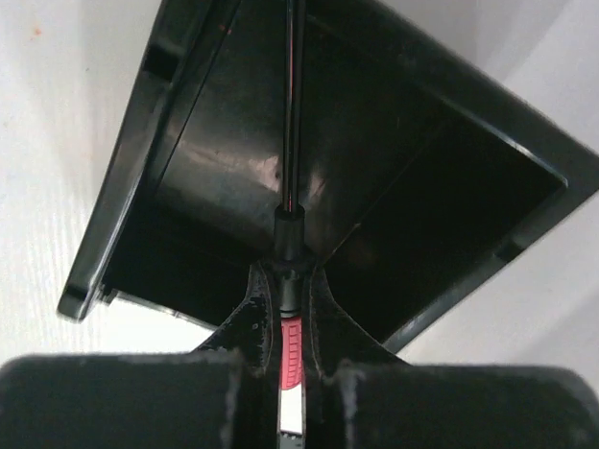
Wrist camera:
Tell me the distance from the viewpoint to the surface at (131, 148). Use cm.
11.2 cm.
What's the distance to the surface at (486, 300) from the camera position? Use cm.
25.6 cm.
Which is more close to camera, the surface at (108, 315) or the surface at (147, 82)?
The surface at (147, 82).
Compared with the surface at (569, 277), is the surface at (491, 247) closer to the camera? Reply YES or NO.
YES.
